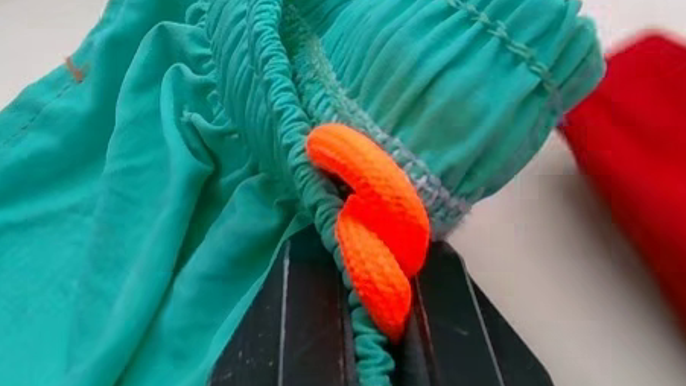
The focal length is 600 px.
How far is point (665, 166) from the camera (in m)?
0.138
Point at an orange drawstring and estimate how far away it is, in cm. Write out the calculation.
Position in the image: (368, 213)
Endpoints: (348, 126), (409, 314)
Apparent size = sqrt((409 - 348)^2 + (314 - 126)^2) = 198 px
Real size: about 2.4 cm
Distance = focal length * real size / apparent size = 600 * 2.4 / 198 = 7.3 cm
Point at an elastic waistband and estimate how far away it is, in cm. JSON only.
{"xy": [472, 79], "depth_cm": 7.6}
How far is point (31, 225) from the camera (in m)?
0.166
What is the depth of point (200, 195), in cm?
13.0
